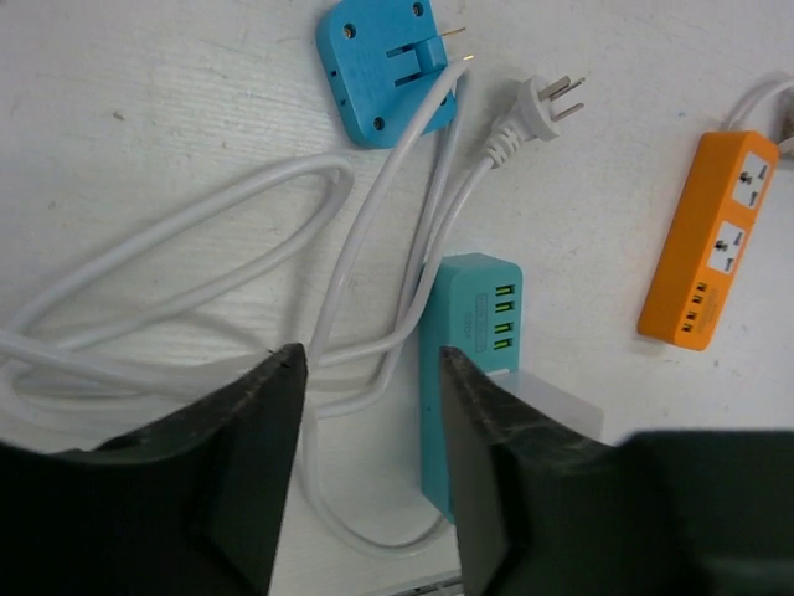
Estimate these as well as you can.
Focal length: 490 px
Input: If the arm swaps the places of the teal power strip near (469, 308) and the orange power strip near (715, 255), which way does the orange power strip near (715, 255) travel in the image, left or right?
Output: Left.
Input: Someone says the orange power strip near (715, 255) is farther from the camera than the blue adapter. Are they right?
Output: Yes.
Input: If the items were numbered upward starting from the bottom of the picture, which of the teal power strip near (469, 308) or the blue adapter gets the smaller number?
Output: The teal power strip.
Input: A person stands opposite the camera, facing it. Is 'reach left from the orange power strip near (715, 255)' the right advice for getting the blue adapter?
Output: No.
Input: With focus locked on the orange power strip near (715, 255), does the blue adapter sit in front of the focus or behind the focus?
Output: In front of the focus.
